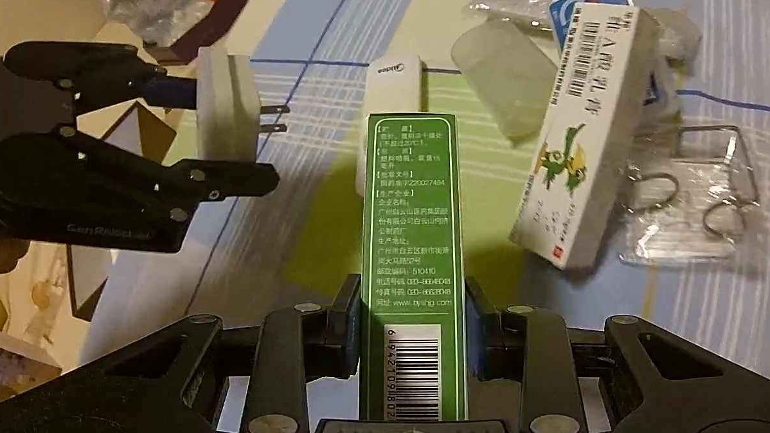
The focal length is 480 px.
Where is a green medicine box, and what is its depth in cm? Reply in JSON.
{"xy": [412, 272], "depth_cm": 11.5}
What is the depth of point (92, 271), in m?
0.71
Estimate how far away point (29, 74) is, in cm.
17.7
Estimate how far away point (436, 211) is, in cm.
12.7
